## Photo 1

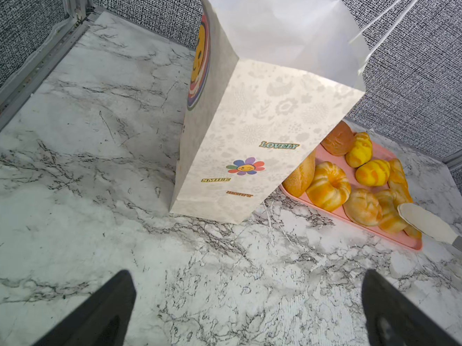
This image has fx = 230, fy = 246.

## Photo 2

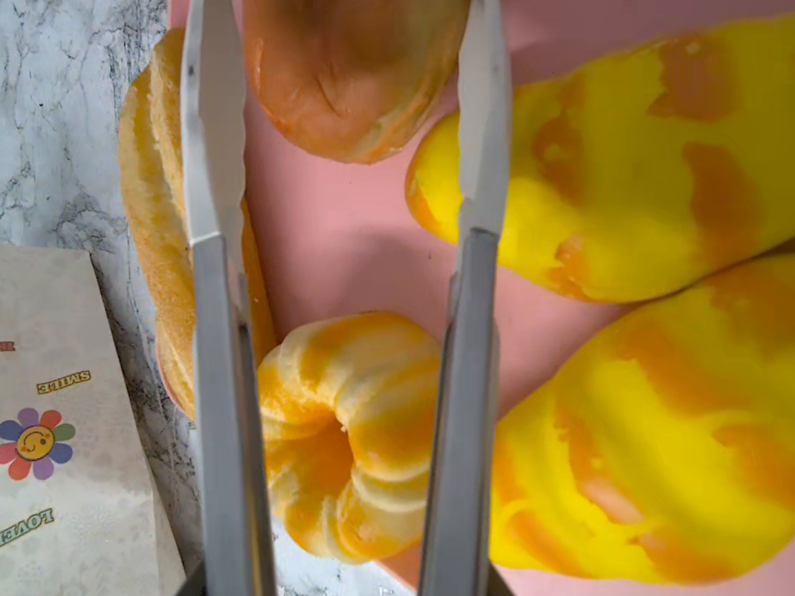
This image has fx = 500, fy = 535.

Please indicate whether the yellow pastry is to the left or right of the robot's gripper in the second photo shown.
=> Right
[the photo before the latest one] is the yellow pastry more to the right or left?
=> Right
